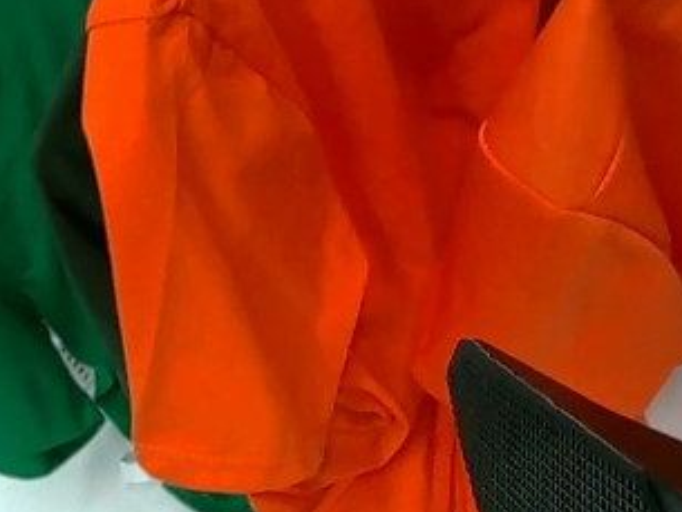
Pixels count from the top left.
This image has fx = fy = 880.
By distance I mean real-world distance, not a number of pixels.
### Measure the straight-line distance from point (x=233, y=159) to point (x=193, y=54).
~4.4 cm

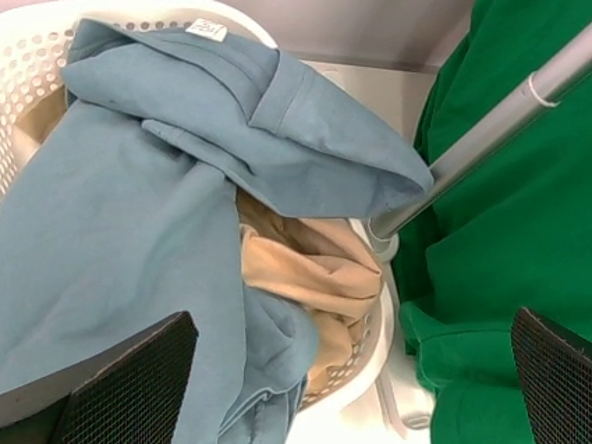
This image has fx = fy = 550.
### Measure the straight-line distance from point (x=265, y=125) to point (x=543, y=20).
~21.3 cm

